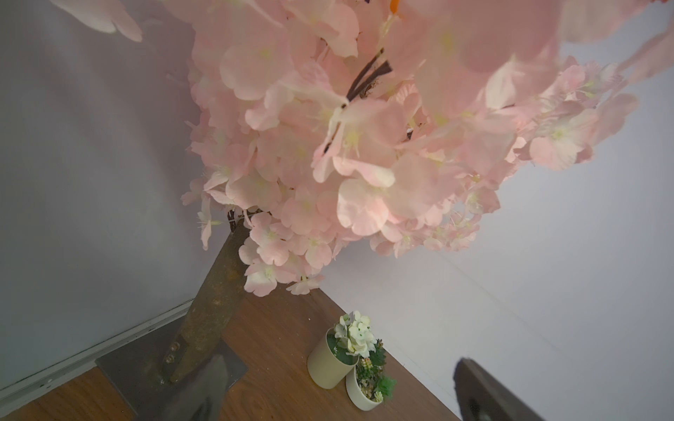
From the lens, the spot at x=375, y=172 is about 8 cm away.
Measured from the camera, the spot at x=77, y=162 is 20 cm away.
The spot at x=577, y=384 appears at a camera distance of 56 cm.
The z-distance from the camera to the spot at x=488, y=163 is 9 cm.
